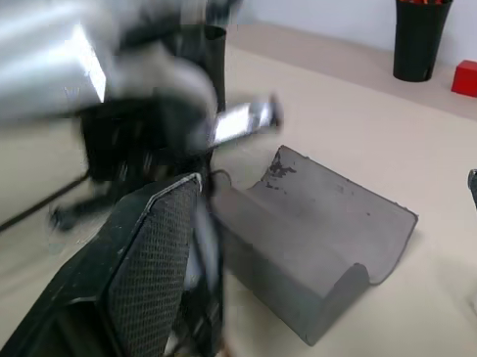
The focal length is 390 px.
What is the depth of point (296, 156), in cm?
34.7
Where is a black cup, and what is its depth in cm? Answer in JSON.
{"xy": [409, 65], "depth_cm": 58.1}
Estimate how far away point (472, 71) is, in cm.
53.4
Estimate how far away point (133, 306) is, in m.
0.06
